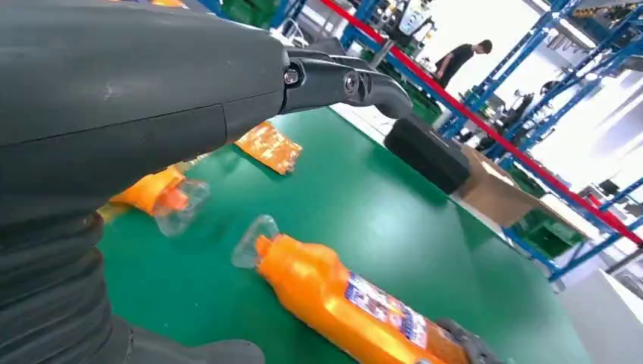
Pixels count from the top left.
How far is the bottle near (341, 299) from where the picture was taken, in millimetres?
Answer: Estimated at 297 millimetres.
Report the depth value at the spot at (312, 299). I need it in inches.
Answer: The depth is 11.5 inches.
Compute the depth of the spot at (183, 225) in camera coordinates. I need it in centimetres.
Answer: Looks like 32.6 centimetres.
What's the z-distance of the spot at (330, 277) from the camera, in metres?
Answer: Its depth is about 0.302 metres.
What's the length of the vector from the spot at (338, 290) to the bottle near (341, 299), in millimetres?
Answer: The distance is about 9 millimetres.
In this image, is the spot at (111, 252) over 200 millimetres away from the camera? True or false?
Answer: true
